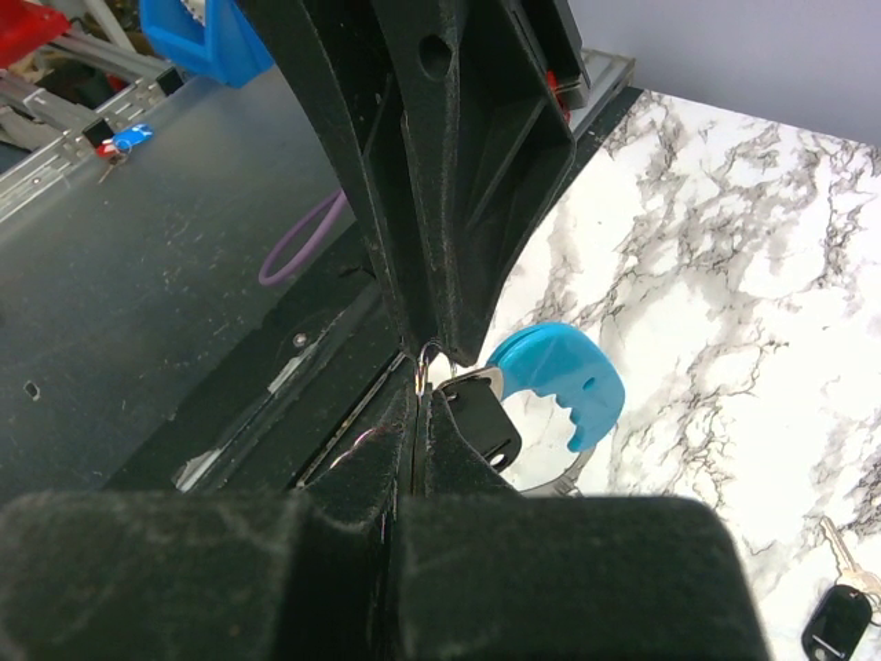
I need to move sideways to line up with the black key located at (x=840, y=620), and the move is 8.9in to the right.
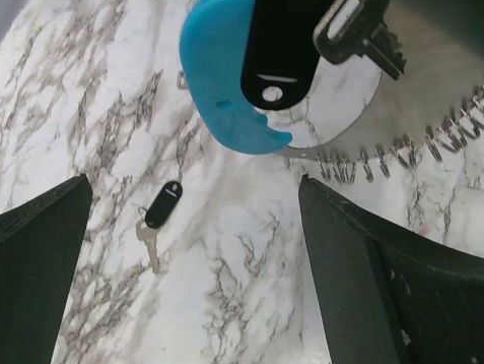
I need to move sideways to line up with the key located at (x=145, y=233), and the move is 2.1in to the left.
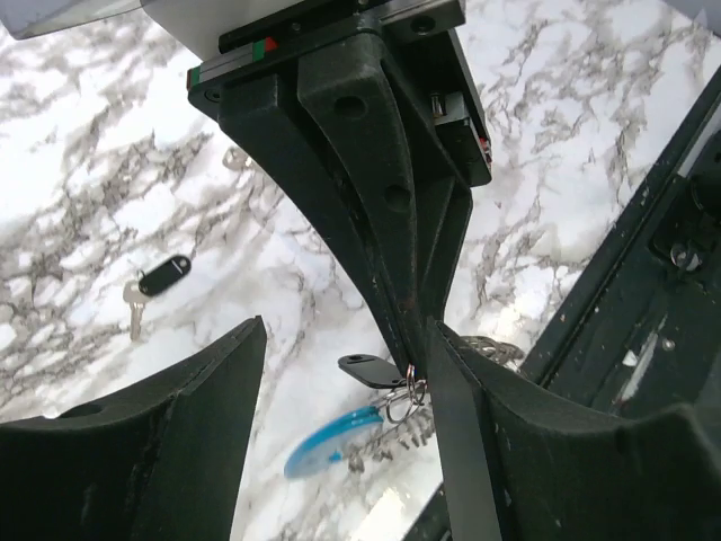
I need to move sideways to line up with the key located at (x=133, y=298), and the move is 7.7in to the left.
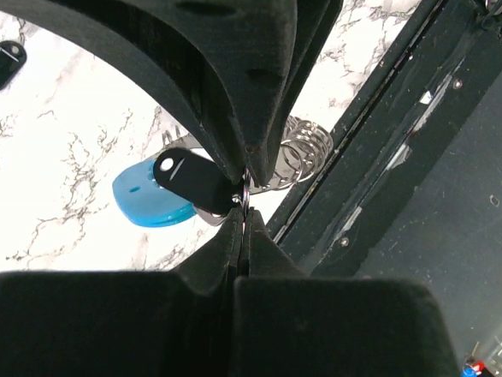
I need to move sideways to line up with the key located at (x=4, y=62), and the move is 8.3in to the left.
